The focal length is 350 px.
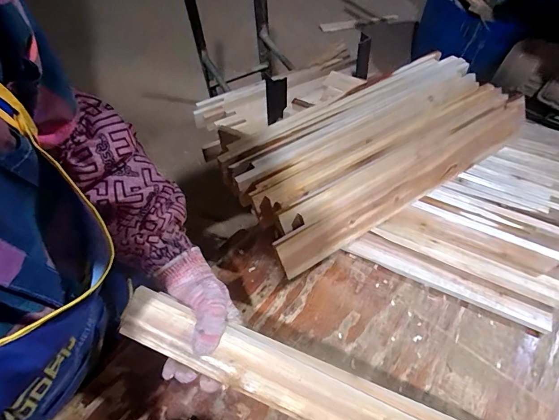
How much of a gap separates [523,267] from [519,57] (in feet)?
2.499

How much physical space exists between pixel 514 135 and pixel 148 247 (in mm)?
643

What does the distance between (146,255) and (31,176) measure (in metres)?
0.197

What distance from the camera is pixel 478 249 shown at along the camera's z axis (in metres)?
0.572

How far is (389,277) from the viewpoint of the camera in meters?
0.561

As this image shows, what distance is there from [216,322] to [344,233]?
232mm

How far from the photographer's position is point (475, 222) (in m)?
0.549

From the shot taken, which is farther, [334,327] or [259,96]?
[259,96]

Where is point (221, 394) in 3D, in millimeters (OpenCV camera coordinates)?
(-78, 249, 475)

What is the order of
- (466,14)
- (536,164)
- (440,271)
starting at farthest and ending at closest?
(466,14) > (536,164) > (440,271)

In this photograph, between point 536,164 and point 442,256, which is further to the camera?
point 536,164

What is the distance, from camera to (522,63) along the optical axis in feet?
3.299

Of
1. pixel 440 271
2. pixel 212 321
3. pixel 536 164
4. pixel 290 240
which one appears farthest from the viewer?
pixel 536 164

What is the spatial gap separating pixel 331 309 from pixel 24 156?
43.9cm

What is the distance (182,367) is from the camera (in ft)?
1.311

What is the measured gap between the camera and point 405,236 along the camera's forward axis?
0.563 meters

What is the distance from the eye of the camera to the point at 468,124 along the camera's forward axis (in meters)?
0.602

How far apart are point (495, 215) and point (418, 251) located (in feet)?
0.441

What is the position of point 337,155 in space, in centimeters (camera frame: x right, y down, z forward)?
(9.4, -8.9, 57.2)

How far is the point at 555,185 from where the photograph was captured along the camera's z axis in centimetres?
58.7

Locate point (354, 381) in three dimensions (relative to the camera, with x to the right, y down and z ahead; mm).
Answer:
(86, 196, 403)

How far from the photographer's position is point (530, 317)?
0.508m
